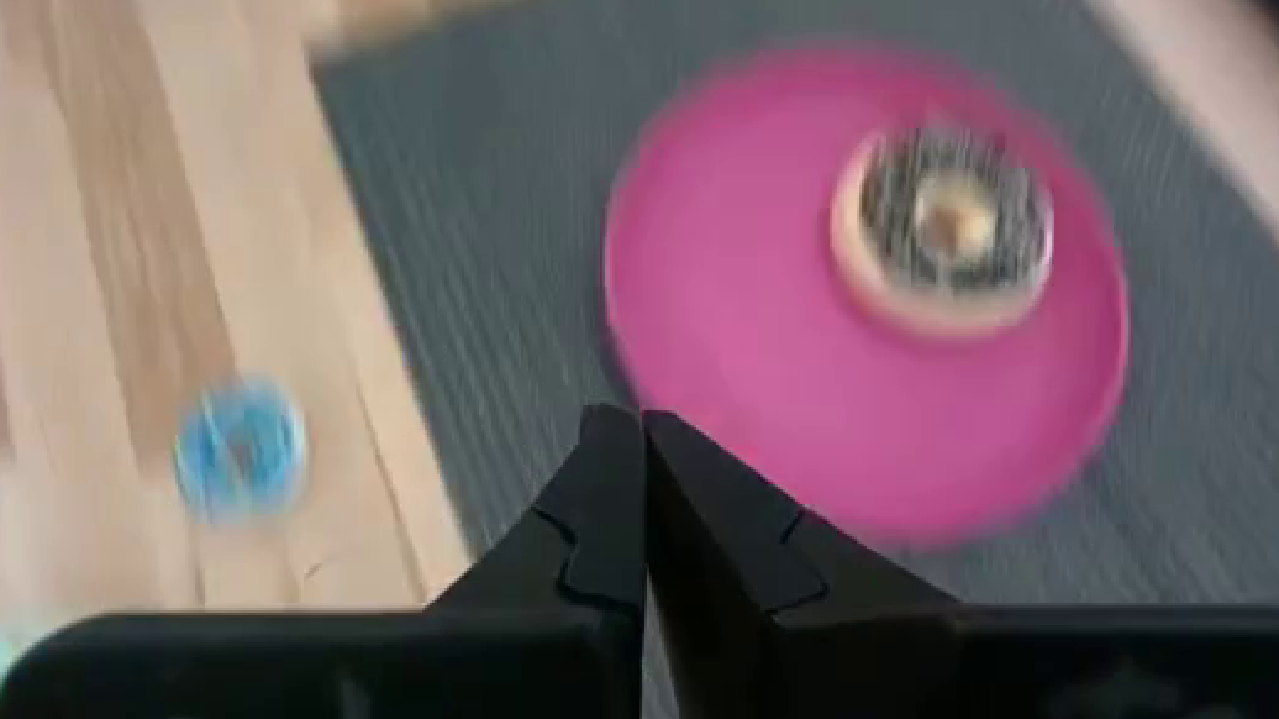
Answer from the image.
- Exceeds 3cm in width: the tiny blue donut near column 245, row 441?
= Yes.
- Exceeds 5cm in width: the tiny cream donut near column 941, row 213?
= Yes.
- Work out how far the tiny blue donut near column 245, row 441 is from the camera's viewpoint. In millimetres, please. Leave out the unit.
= 291
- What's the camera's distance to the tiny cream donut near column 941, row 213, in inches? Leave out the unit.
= 11.8
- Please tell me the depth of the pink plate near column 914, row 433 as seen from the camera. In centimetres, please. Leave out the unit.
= 29.9
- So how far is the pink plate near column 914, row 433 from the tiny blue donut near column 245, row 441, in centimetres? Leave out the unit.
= 24.5
